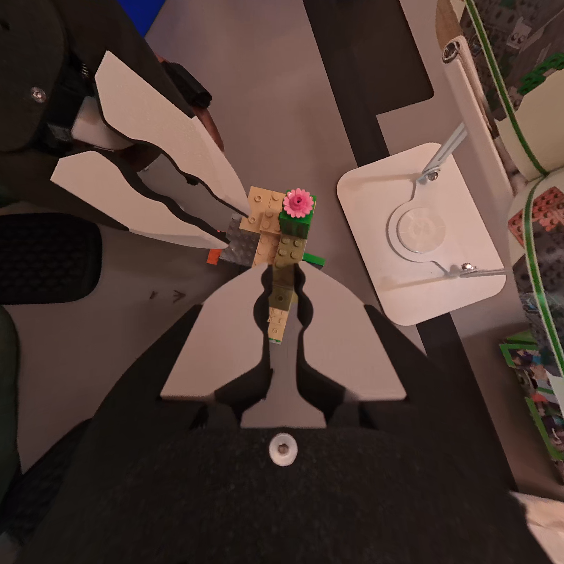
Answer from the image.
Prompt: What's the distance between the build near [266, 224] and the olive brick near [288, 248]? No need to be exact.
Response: 1 in

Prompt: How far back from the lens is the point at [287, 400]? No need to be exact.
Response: 13 in

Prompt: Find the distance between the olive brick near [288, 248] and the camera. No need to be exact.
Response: 6 in

